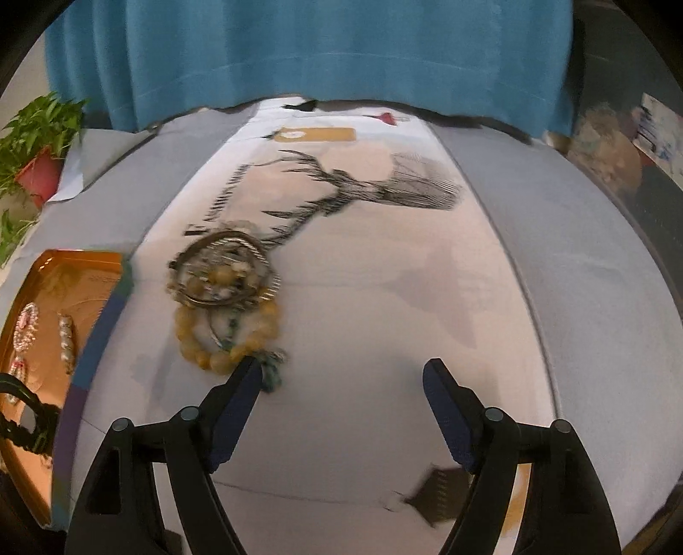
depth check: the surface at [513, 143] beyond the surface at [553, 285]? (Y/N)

Y

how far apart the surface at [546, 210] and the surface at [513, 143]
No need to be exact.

About 10 inches

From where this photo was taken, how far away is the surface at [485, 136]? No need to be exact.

About 14 inches

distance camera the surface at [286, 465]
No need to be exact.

About 4 inches

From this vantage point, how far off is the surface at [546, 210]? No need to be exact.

About 9 inches

